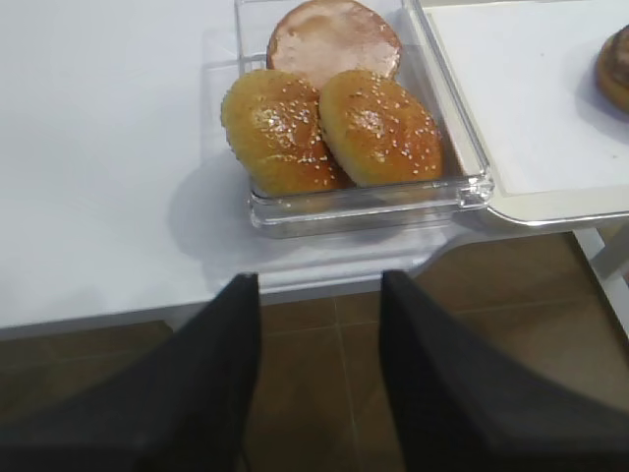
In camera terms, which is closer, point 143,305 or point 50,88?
point 143,305

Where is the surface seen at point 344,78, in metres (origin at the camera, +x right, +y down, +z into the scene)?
(0.017, -0.080, 0.283)

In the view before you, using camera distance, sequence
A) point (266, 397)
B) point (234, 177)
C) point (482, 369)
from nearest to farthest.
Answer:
point (482, 369) → point (234, 177) → point (266, 397)

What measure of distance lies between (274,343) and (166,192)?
0.795 meters

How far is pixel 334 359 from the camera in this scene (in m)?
1.026

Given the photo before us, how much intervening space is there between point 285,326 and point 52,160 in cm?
79.6

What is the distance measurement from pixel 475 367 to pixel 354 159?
194mm

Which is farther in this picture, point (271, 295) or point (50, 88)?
point (50, 88)

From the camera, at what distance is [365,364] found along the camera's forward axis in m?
1.021

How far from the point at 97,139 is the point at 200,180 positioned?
0.091m

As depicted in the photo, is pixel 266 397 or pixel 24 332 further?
pixel 266 397

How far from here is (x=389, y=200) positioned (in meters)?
0.259

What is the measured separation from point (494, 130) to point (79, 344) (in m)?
1.036

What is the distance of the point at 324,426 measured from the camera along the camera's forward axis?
0.951 m

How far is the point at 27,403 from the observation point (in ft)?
3.307

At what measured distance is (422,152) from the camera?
271mm

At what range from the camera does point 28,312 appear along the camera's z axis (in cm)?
27.4

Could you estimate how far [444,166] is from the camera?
0.960ft

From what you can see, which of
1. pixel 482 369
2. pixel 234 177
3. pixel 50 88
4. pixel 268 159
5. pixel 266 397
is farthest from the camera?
pixel 266 397

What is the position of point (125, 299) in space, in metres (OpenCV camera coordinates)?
(-0.109, 0.049, 0.276)

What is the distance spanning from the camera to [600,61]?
14.65 inches

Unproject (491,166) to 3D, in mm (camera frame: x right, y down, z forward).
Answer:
(121, -32, 331)

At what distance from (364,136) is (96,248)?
0.176 metres
